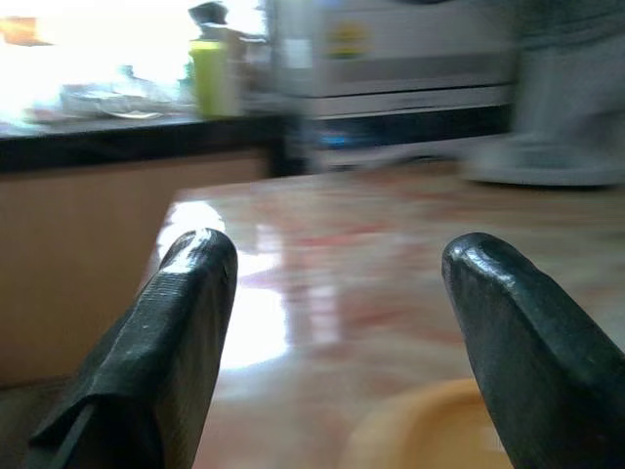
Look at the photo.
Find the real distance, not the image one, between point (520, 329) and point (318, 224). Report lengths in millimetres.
458
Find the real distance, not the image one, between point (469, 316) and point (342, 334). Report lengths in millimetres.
226
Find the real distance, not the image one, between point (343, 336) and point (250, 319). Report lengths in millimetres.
81
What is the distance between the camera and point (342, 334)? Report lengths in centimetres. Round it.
31
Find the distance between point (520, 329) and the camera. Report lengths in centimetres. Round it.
7
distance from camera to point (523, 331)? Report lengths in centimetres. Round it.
7
